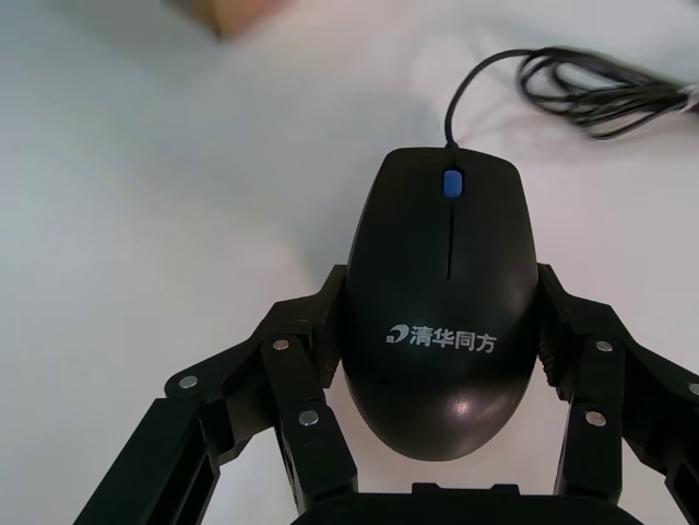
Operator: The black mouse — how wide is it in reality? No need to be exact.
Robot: 5 centimeters
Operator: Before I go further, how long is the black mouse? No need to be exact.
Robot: 10 centimeters
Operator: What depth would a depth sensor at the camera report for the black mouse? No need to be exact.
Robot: 12 centimeters
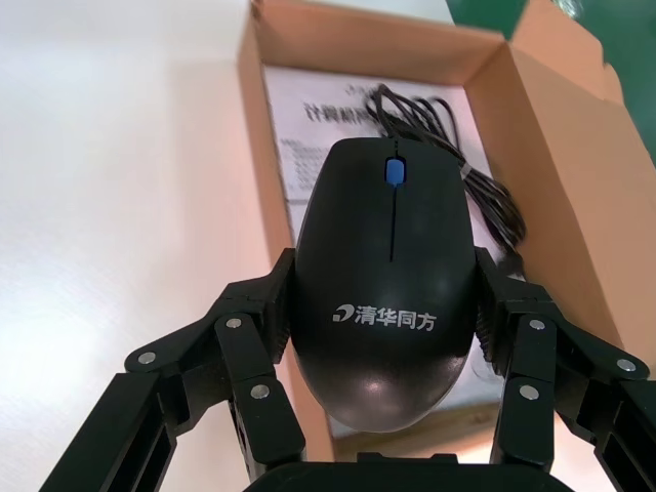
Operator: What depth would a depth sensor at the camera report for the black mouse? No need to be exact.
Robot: 12 centimeters
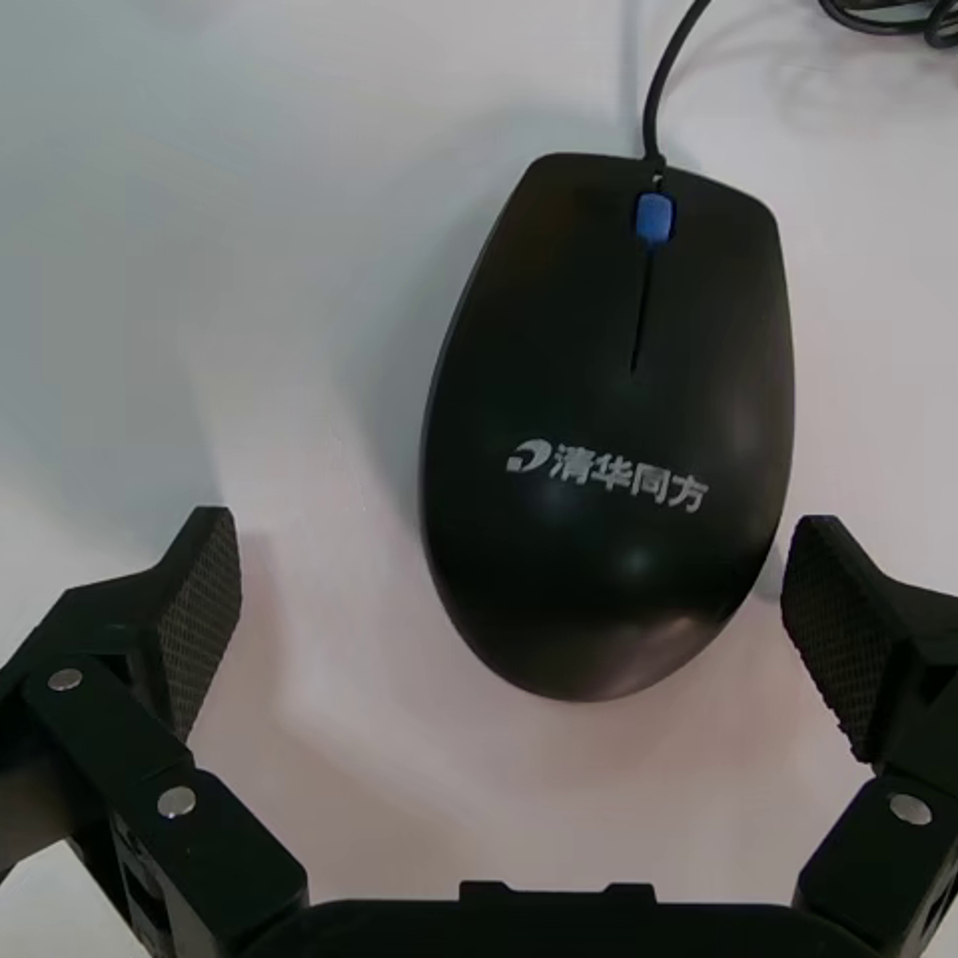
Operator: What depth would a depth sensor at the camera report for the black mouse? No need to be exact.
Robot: 14 centimeters
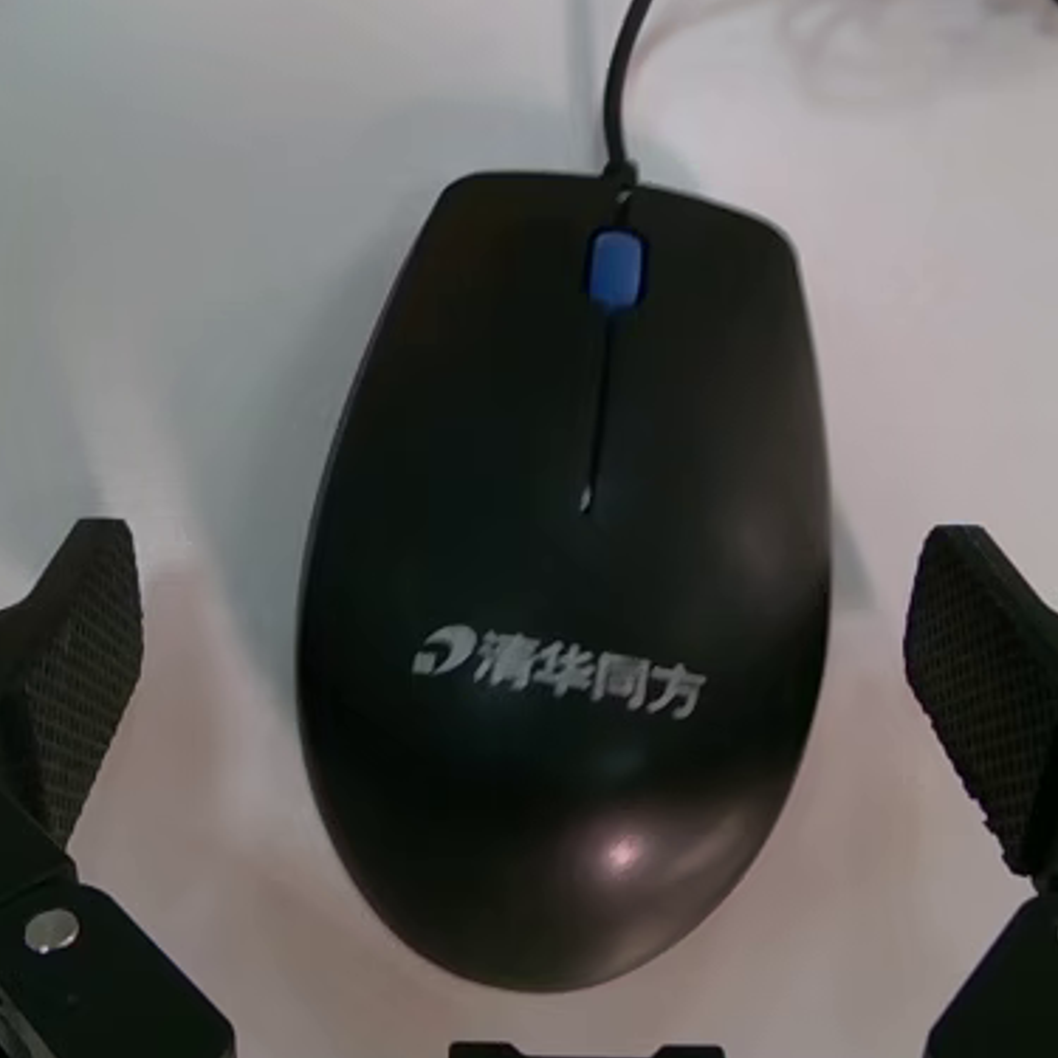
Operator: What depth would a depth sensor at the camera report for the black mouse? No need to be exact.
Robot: 14 centimeters
